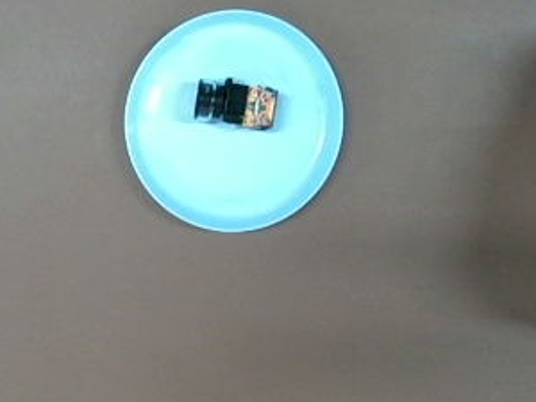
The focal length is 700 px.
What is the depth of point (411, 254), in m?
0.623
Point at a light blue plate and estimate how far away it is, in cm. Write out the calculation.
Pixel: (224, 175)
Endpoints: (234, 11), (234, 231)
Span in the image = 231 - 11 = 220 px
True span ≈ 18.5 cm
Depth = focal length * true span / span in the image = 700 * 18.5 / 220 = 58.9 cm
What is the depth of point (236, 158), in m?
0.608
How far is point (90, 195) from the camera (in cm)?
62.6
